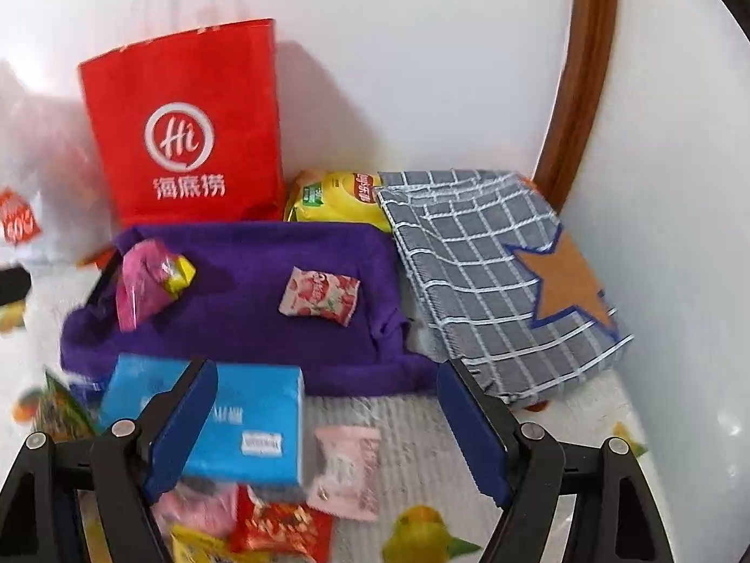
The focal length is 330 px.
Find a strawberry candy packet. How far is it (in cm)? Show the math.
Location: (320, 297)
Endpoints: (284, 290), (357, 303)
Size in pixels = √((357 - 284)² + (303 - 290)²) = 74 px
True size ≈ 7.7 cm
Distance from the camera = focal length · true size / size in pixels = 330 · 7.7 / 74 = 34.3 cm
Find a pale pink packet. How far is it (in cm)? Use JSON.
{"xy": [347, 472], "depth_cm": 21.4}
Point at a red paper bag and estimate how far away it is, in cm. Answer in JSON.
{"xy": [186, 132], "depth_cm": 32.5}
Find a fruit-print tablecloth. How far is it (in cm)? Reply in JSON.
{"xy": [428, 548], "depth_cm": 17.8}
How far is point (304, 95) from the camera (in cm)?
41.3
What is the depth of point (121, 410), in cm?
19.6
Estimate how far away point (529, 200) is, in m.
0.404
